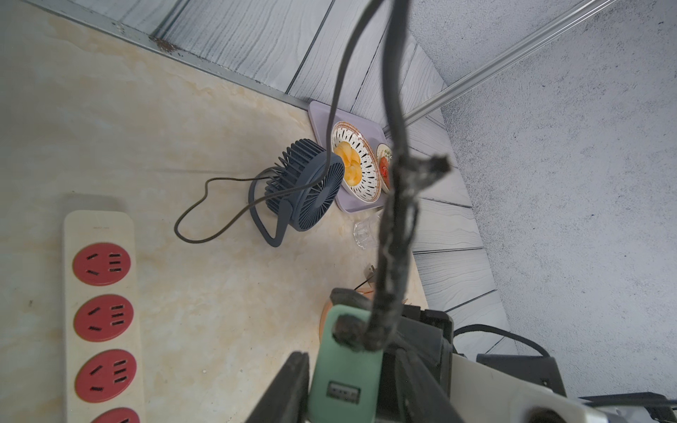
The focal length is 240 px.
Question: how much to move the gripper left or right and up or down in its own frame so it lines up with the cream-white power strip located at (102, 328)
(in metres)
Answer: 0.214 m left, then 0.081 m down

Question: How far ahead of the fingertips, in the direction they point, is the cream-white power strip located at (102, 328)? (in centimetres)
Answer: 8.4 cm

